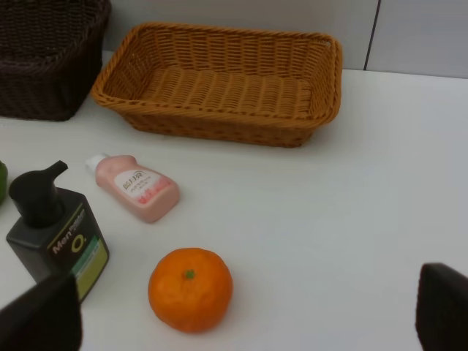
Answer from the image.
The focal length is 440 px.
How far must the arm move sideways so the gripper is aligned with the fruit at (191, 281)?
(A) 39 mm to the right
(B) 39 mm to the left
(B)
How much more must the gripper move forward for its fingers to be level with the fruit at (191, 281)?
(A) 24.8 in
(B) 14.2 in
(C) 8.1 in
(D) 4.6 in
(C)
